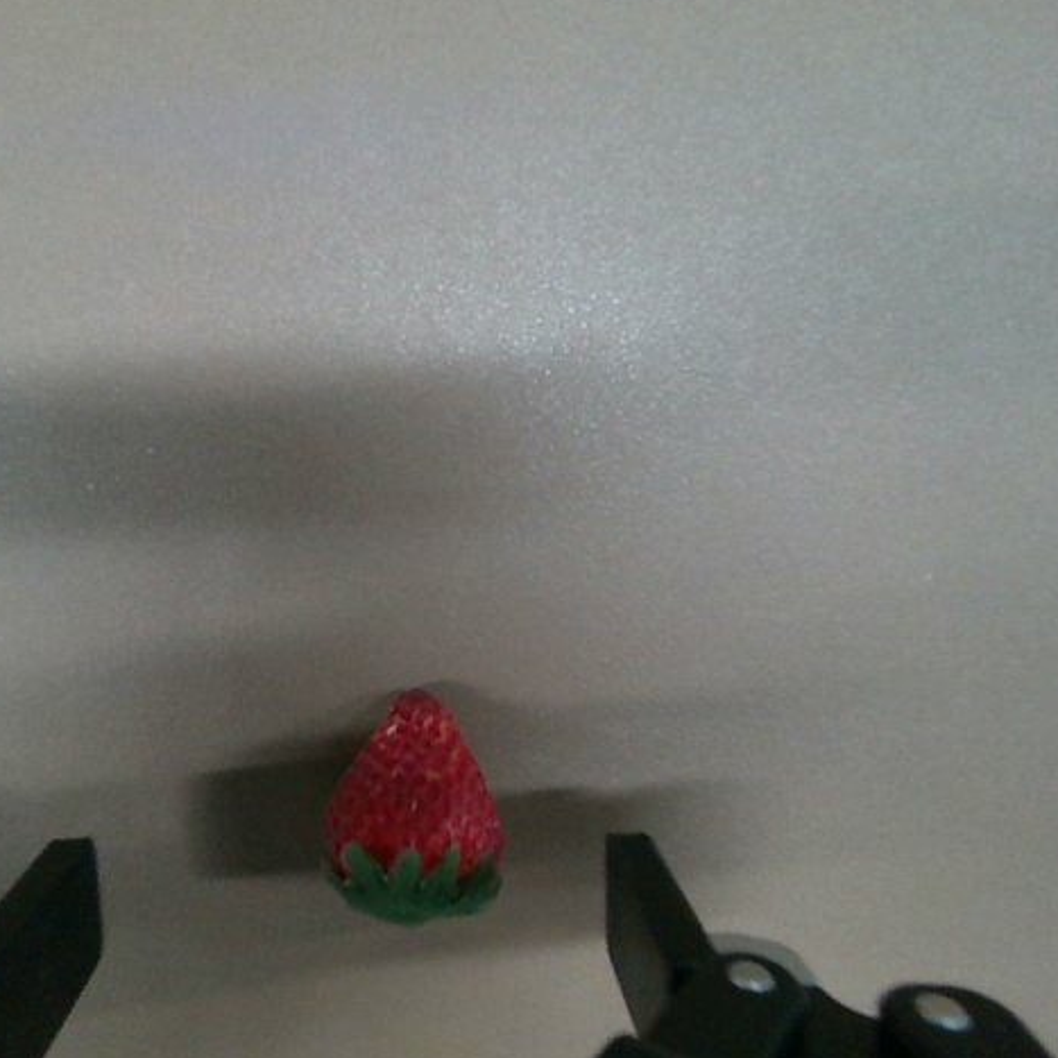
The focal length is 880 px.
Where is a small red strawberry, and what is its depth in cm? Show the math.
Pixel: (413, 821)
Opposite edges: (414, 689), (414, 923)
Size in the image = 923 - 689 = 234 px
Actual size: about 3.8 cm
Depth = focal length * actual size / size in the image = 880 * 3.8 / 234 = 14.3 cm
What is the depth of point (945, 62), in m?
0.14
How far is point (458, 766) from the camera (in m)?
0.15
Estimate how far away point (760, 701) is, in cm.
15.7
